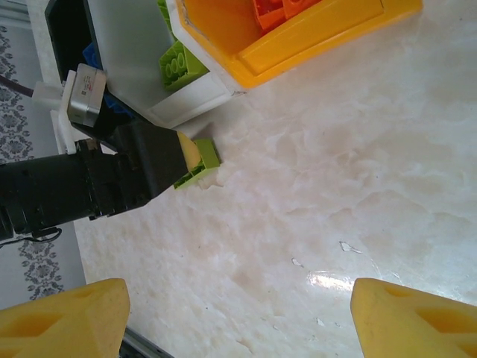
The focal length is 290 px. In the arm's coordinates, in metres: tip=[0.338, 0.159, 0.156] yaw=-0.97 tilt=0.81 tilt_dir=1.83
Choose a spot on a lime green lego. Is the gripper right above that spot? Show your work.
Lime green lego: pixel (209, 162)
Going straight down, the gripper lands at: (391, 203)
Error right in the image ≈ -0.162 m
Error up in the image ≈ 0.014 m
Image right, in the arm's axes = (cos(yaw), sin(yaw)) = (cos(-0.97), sin(-0.97)) = (0.565, -0.825)
Image up, in the arm's axes = (-sin(yaw), cos(yaw)) = (0.825, 0.565)
Move = error right × image right + error up × image up = -0.162 × (0.565, -0.825) + 0.014 × (0.825, 0.565) = (-0.080, 0.142) m
Goal = tip + move = (0.338, 0.159) + (-0.080, 0.142) = (0.258, 0.301) m
Distance to move = √((-0.080)² + 0.142²) = 0.163 m
Lined up (within 0.02 m)? 0.163 ≥ 0.02, so no
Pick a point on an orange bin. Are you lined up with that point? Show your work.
Orange bin: pixel (226, 27)
Going straight down, the gripper lands at: (391, 203)
Error right in the image ≈ -0.101 m
Error up in the image ≈ 0.116 m
Image right, in the arm's axes = (cos(yaw), sin(yaw)) = (cos(-0.97), sin(-0.97)) = (0.565, -0.825)
Image up, in the arm's axes = (-sin(yaw), cos(yaw)) = (0.825, 0.565)
Move = error right × image right + error up × image up = -0.101 × (0.565, -0.825) + 0.116 × (0.825, 0.565) = (0.039, 0.149) m
Goal = tip + move = (0.338, 0.159) + (0.039, 0.149) = (0.377, 0.308) m
Distance to move = √(0.039² + 0.149²) = 0.154 m
Lined up (within 0.02 m)? 0.154 ≥ 0.02, so no
